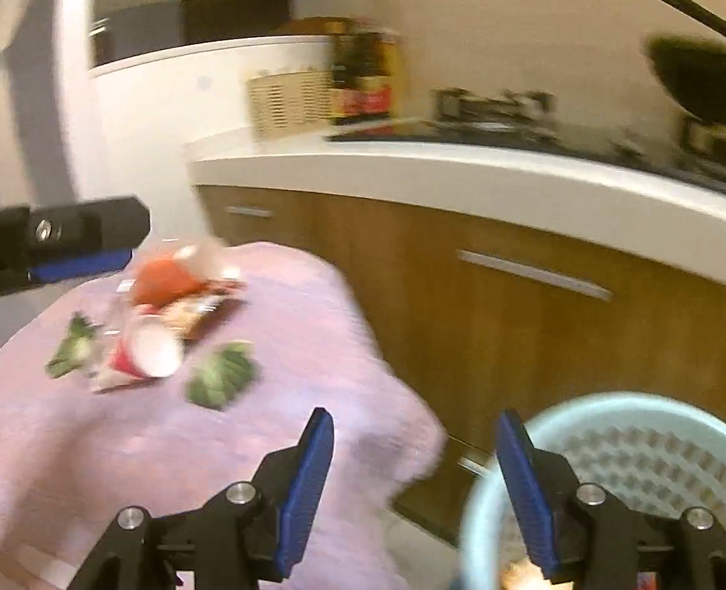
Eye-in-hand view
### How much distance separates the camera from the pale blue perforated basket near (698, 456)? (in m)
Approximately 0.223 m.

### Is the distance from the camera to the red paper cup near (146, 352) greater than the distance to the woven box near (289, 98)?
No.

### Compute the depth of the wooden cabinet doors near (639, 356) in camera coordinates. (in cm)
Approximately 28.5 cm.

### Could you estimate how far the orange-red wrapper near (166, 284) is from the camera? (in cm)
Approximately 35.5 cm.

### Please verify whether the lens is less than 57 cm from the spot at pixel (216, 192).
No.

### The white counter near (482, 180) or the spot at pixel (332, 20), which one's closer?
The white counter near (482, 180).

